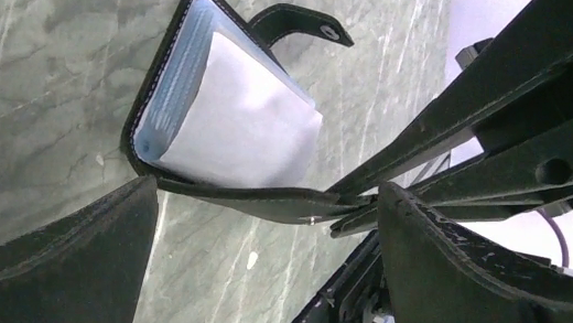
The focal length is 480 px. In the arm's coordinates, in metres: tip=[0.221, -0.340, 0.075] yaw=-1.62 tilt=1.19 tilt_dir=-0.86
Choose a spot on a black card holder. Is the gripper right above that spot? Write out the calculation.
Black card holder: pixel (281, 205)
Spot straight below the gripper: (149, 166)
Gap right in the image ≈ 0.020 m
Gap up in the image ≈ -0.013 m
Image right, in the arm's axes = (cos(yaw), sin(yaw)) = (cos(-1.62), sin(-1.62)) = (-0.049, -0.999)
Image up, in the arm's axes = (-sin(yaw), cos(yaw)) = (0.999, -0.049)
Move = gap right · image right + gap up · image up = 0.020 · (-0.049, -0.999) + (-0.013) · (0.999, -0.049) = (-0.014, -0.019) m
Goal = tip + move = (0.221, -0.340) + (-0.014, -0.019) = (0.207, -0.359) m
Distance to move = √((-0.014)² + (-0.019)²) = 0.024 m
Lined up (within 0.02 m)? 0.024 ≥ 0.02, so no
